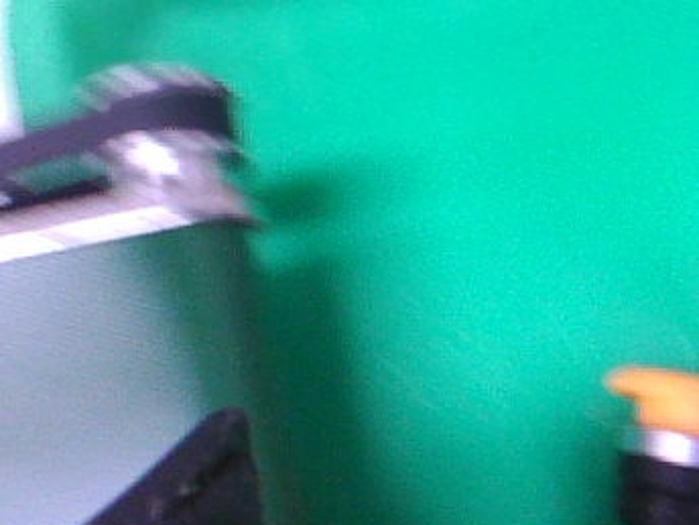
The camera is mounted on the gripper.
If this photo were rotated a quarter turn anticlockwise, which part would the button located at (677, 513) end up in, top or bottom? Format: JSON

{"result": "top"}

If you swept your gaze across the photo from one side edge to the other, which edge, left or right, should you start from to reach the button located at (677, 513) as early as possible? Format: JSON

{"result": "right"}

